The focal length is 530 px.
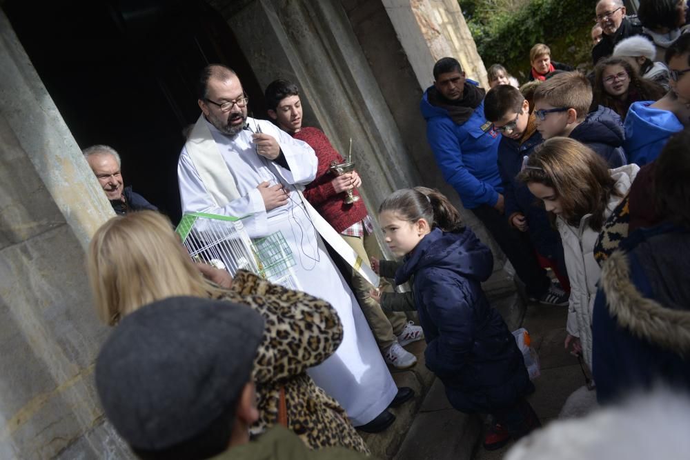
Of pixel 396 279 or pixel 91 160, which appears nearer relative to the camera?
pixel 396 279

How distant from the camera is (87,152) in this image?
3096 mm

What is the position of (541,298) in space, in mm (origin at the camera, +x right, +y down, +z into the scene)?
(1524, 536, 4148)

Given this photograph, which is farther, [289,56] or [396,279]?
[289,56]

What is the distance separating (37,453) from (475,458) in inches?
82.0

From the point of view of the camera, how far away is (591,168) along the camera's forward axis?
2.25 m

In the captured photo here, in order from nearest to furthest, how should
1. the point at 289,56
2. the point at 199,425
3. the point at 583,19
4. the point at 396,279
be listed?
the point at 199,425
the point at 396,279
the point at 289,56
the point at 583,19

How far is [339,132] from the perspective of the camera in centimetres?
414

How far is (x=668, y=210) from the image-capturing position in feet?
4.44

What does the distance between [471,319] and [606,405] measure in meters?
0.99

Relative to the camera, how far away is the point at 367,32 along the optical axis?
169 inches

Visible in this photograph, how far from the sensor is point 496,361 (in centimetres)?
244

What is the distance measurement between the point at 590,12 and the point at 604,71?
8809mm

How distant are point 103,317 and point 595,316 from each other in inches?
56.2

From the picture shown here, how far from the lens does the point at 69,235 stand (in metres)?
2.10

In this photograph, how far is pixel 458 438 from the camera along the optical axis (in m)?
2.89

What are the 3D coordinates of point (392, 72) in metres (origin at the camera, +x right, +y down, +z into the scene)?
(0.38, -1.27, 4.33)

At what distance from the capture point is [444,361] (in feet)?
7.63

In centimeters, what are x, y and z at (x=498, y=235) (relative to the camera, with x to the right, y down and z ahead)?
(118, 4, 412)

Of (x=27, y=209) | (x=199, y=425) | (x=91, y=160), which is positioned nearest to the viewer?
(x=199, y=425)

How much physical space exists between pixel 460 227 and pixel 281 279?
3.10 feet

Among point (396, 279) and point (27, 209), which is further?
point (396, 279)

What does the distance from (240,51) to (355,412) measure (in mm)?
2668
